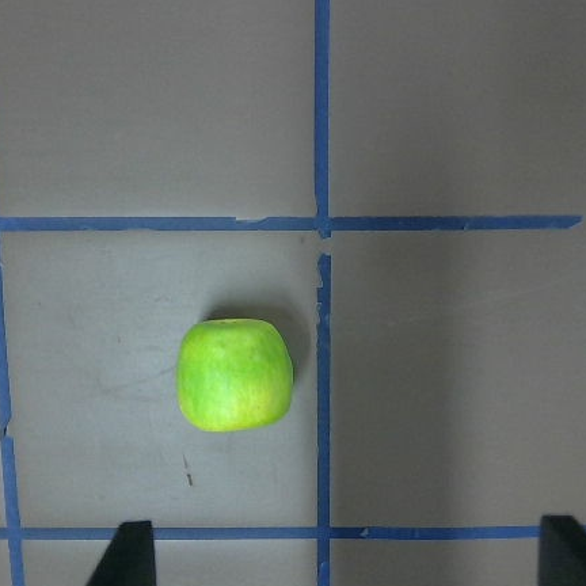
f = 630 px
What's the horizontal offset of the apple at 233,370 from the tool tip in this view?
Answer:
2.1 in to the left
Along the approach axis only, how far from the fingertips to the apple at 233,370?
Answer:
~9.5 in
